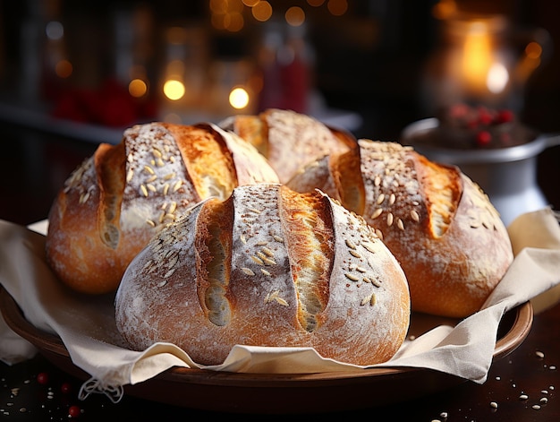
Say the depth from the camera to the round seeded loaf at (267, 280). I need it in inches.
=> I'd say 25.8 in.
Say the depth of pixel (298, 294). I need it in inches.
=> I'd say 26.0 in.
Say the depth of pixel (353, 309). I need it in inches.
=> I'd say 25.9 in.
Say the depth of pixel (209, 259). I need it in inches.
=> I'd say 26.4 in.
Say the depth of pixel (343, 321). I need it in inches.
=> I'd say 25.9 in.
